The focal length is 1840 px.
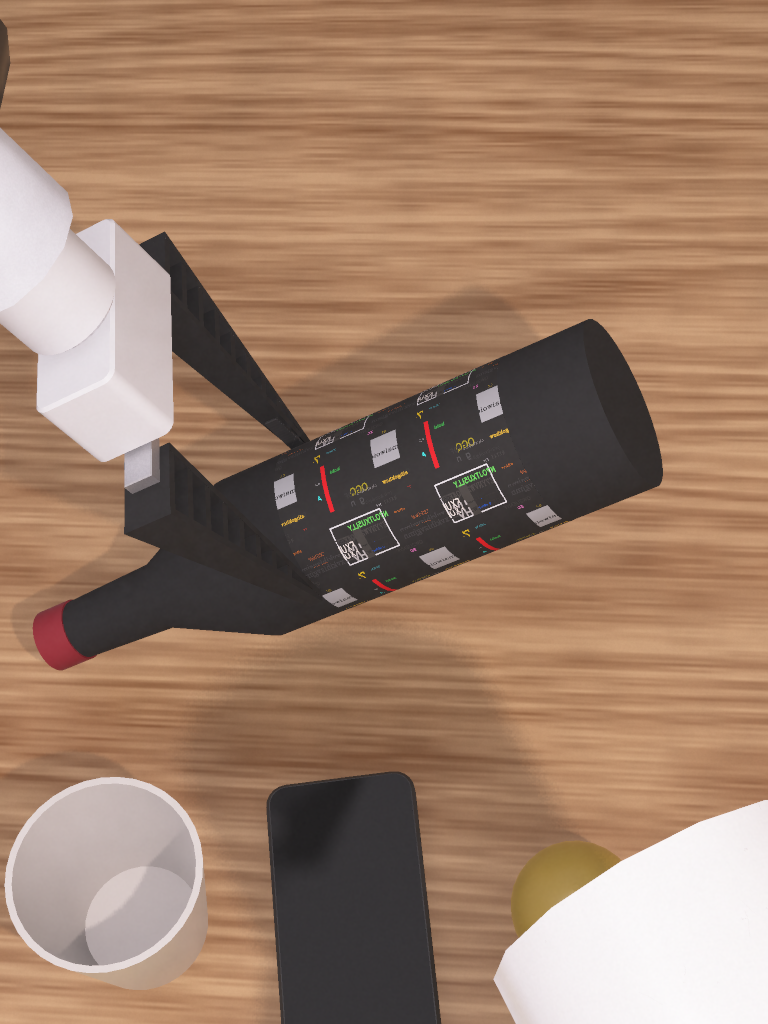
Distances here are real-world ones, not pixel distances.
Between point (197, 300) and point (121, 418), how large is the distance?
11.0cm

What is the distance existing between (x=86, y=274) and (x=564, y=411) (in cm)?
20.0

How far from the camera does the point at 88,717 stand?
0.90 metres

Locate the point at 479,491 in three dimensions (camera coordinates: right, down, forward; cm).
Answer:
(3.9, -0.8, 76.2)

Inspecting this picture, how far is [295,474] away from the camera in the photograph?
2.617 feet

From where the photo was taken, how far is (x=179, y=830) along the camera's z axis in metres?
0.80

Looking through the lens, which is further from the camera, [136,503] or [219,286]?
[219,286]

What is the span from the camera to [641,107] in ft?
3.42

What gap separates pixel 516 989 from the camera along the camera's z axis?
475 mm

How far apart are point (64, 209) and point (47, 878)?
0.31 meters

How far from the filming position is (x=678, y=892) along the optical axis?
44.9 centimetres

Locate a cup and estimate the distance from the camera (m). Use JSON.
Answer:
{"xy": [110, 883], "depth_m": 0.853}

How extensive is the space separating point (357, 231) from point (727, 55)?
0.782ft

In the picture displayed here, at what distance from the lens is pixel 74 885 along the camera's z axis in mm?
833

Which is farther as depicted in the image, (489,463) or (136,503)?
(489,463)

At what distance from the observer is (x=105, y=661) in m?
0.91

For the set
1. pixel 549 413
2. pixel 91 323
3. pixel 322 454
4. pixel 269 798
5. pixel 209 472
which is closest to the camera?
pixel 91 323

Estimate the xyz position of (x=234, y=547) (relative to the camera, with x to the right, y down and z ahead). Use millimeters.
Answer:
(-59, 14, 729)
